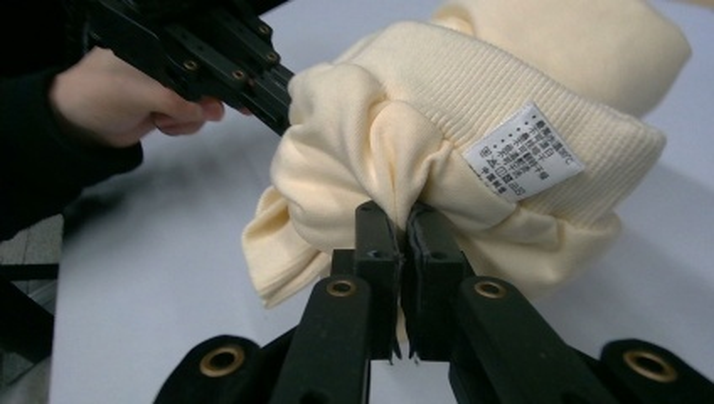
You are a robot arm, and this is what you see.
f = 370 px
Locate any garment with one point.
(470,108)

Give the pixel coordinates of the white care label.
(524,154)

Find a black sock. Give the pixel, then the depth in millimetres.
I can't find the black sock in this picture.

